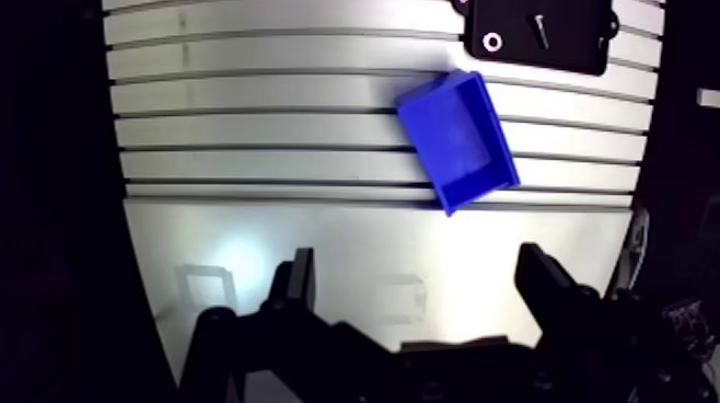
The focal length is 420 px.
Q: how far apart the black tray @ (571, 58) and the blue bin @ (462, 134)
A: 18.8 cm
Q: Distance of the black tray @ (571, 58) from camera < 100 cm? Yes or no?
A: yes
Q: Where along the depth axis is the blue bin @ (462, 134), counting from the camera?
A: 53.6 cm
